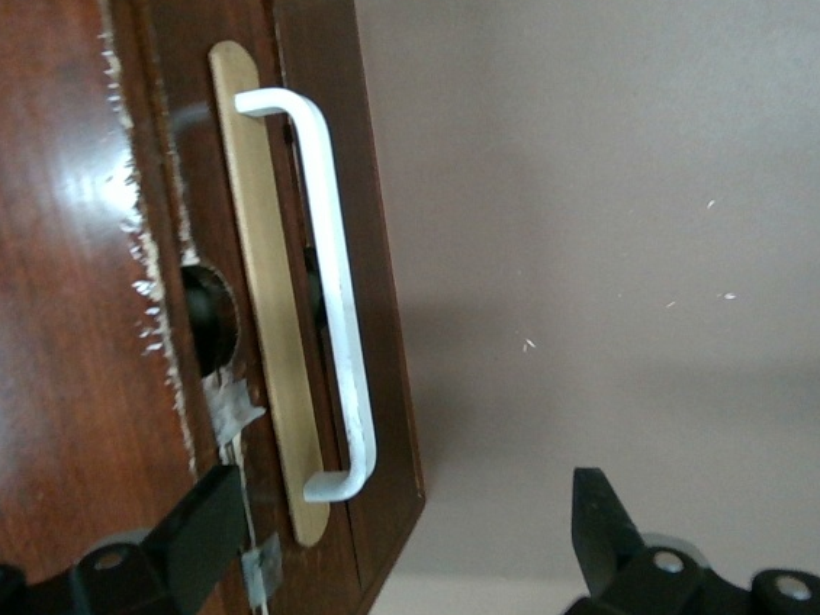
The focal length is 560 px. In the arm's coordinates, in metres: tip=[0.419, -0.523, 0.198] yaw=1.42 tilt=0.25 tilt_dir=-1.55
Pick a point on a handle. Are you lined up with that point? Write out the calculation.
Handle: pixel (330, 296)
Where the gripper would land: (507, 339)
Offset right in the picture: about -0.049 m
Offset up in the picture: about 0.051 m
Picture right, in the arm's axes = (cos(yaw), sin(yaw)) = (cos(1.42), sin(1.42)) = (0.150, 0.989)
Picture up, in the arm's axes = (-sin(yaw), cos(yaw)) = (-0.989, 0.150)
Move = offset right * picture right + offset up * picture up = -0.049 * (0.150, 0.989) + 0.051 * (-0.989, 0.150) = (-0.058, -0.041) m
Goal = tip + move = (0.419, -0.523) + (-0.058, -0.041) = (0.361, -0.564) m
Distance to move = sqrt((-0.058)^2 + (-0.041)^2) = 0.071 m
Lined up (within 0.02 m)? 0.071 >= 0.02, so no
